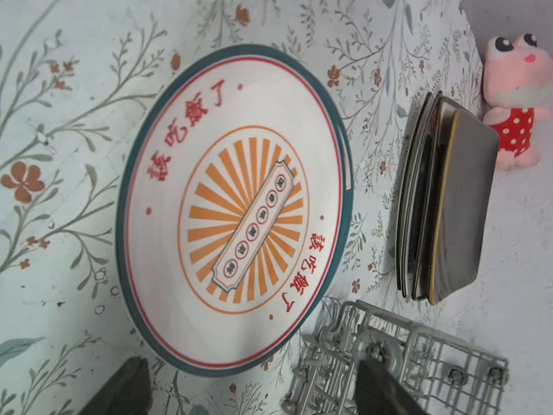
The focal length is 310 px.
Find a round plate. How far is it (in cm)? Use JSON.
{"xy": [236, 198], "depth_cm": 19.1}
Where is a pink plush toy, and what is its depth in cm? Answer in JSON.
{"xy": [520, 65], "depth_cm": 48.6}
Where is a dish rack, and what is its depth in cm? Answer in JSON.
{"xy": [455, 377], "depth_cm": 53.5}
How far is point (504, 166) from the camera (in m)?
0.54
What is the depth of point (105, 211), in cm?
16.6
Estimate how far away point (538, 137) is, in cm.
56.5
